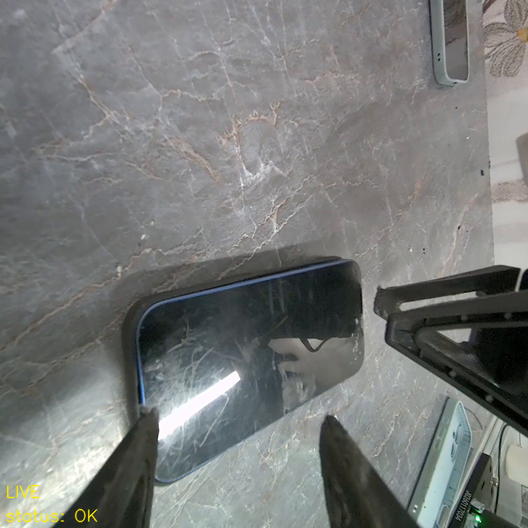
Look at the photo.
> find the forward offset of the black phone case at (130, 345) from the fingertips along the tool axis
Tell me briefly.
2.9 centimeters ahead.
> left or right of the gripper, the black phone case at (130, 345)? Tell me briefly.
From what I can see, left.
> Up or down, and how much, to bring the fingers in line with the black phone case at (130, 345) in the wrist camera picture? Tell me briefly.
Moving 0.7 centimeters up aligns it.
